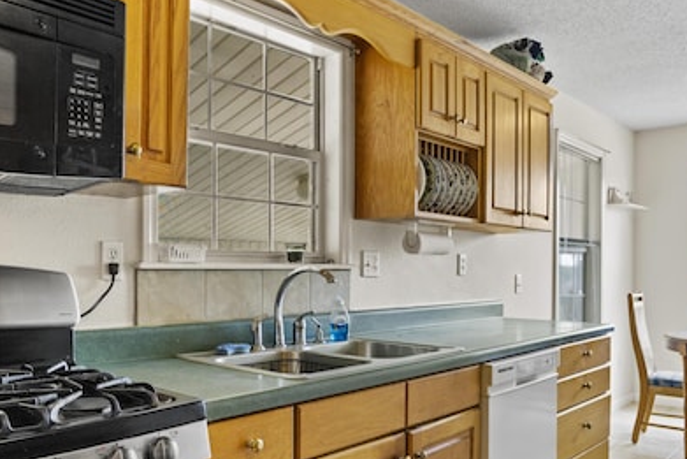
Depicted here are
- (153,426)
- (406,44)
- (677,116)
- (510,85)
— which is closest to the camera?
(153,426)

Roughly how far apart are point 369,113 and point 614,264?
11.5ft

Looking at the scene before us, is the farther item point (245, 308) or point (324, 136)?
point (324, 136)

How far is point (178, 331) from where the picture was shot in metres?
1.93

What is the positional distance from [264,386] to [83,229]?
73 cm

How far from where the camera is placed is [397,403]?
71.2 inches

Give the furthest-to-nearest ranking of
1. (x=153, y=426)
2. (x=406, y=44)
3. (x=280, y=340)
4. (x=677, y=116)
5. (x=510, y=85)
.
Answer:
1. (x=677, y=116)
2. (x=510, y=85)
3. (x=406, y=44)
4. (x=280, y=340)
5. (x=153, y=426)

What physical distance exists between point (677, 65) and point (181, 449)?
396cm

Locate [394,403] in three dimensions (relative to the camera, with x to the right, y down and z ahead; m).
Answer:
(0.15, 0.51, 1.80)

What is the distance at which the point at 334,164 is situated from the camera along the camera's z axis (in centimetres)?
269

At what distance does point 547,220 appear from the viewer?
3592 millimetres

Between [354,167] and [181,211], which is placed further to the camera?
[354,167]

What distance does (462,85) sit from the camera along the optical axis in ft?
9.44

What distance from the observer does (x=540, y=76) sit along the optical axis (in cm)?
348

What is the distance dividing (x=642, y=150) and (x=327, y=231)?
4210mm

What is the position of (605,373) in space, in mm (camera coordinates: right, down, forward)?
(1283, 717, 3141)

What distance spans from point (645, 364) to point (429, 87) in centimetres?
285

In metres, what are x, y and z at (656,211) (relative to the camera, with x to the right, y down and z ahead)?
(2.70, -0.13, 5.71)

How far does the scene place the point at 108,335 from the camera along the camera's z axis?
173 cm

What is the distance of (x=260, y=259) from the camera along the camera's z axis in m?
2.38

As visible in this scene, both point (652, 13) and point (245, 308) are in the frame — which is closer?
point (245, 308)

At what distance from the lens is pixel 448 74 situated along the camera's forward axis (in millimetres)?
2792

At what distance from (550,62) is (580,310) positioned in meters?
2.07
